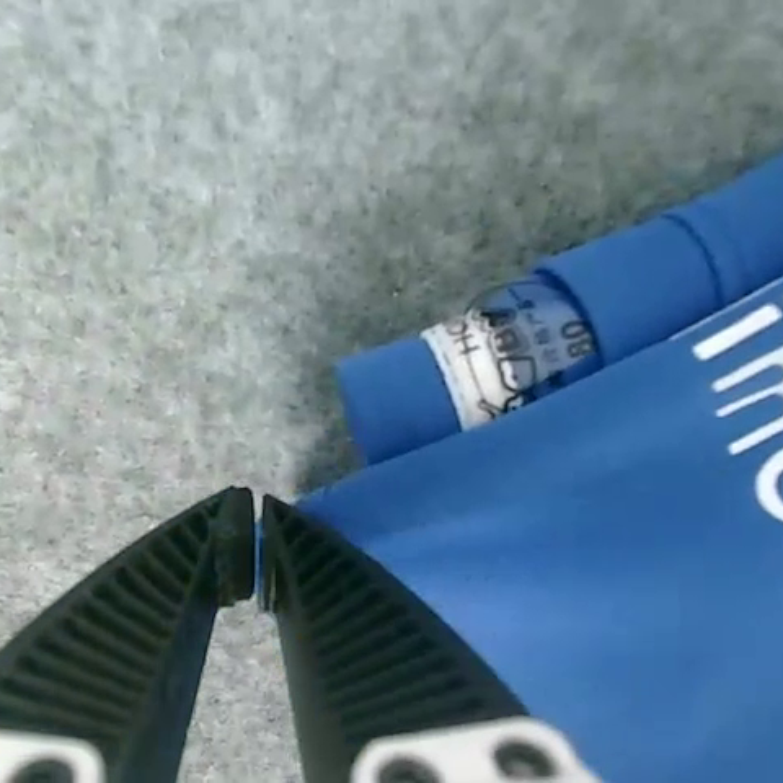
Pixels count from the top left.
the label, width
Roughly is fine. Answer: approx. 25 mm
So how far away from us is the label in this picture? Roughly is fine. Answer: approx. 124 mm
